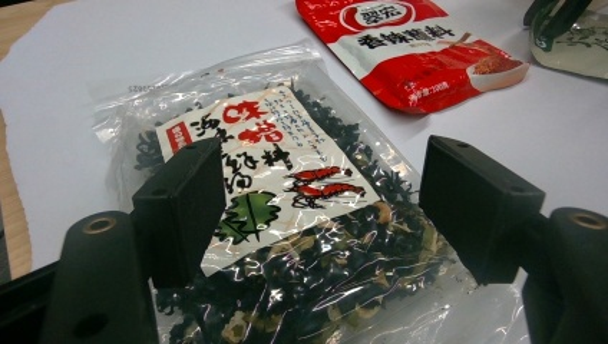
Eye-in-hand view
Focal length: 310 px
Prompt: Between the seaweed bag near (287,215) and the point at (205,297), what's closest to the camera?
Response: The point at (205,297).

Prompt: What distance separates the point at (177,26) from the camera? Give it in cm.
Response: 32.4 centimeters.

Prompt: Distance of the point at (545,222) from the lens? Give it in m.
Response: 0.073 meters.

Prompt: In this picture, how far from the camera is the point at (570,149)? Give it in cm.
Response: 23.1 centimeters.

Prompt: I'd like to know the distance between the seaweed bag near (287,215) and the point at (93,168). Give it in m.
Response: 0.145 meters.

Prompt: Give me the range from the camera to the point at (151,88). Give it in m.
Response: 0.258 meters.

